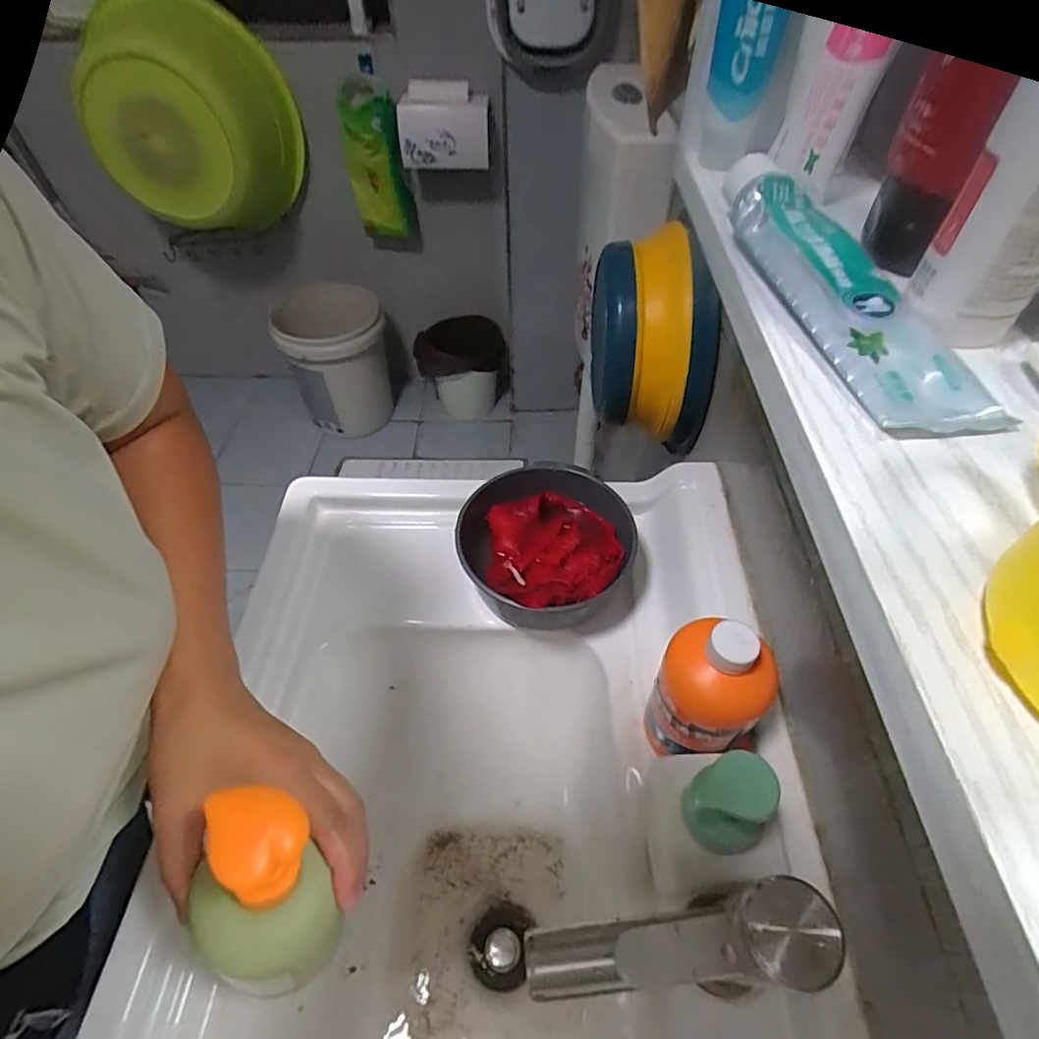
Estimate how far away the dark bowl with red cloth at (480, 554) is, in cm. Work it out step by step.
Opposite edges: (454, 543), (639, 543)
Actual size ≈ 17.4 cm
Apparent size = 639 − 454 = 185 px
Focal length ≈ 560 px
Depth = focal length × actual size / apparent size = 560 × 17.4 / 185 = 52.7 cm
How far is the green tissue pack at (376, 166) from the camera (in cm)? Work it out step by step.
Opposite edges: (357, 74), (390, 239)
Actual size ≈ 40.0 cm
Apparent size = √((390 − 357)² + (239 − 74)²) = 168 px
Depth = focal length × actual size / apparent size = 560 × 40.0 / 168 = 133.3 cm
